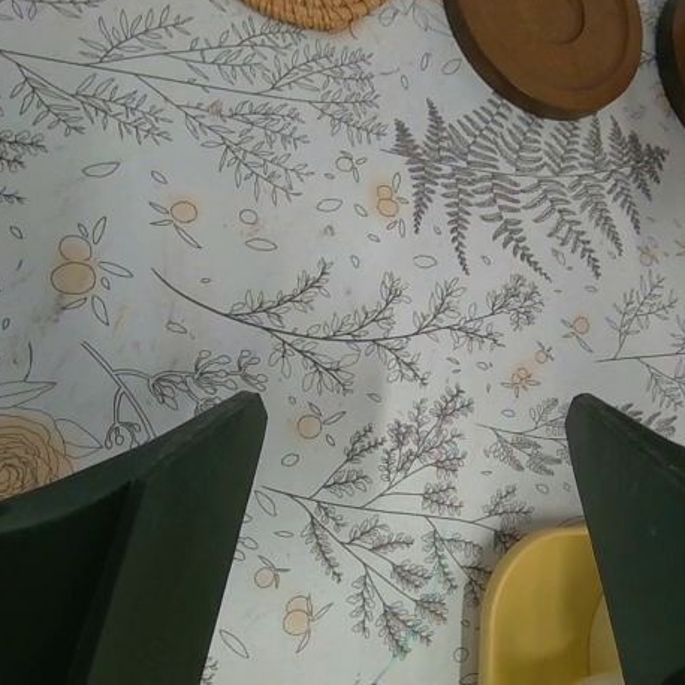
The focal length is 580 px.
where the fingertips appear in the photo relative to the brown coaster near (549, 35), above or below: Below.
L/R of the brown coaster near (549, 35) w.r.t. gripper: Right.
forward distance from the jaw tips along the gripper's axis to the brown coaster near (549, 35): 206 mm.
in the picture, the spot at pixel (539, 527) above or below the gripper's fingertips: Below.
